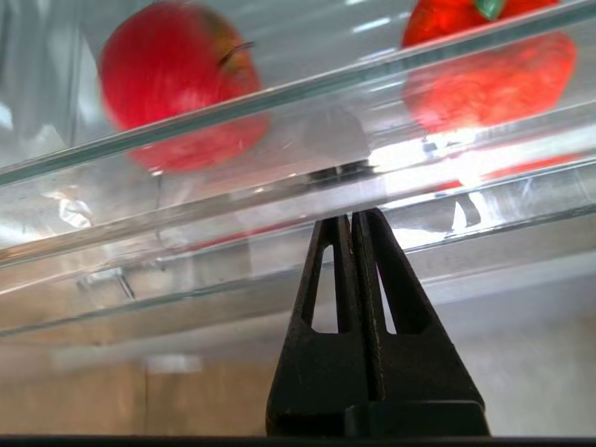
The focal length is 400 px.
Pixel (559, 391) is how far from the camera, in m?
0.830
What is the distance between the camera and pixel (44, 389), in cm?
122.1
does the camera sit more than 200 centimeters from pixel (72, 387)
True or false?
false
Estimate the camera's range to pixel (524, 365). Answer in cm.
86.6
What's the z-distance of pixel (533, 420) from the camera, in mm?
827
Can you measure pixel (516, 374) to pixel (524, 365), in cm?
2.8
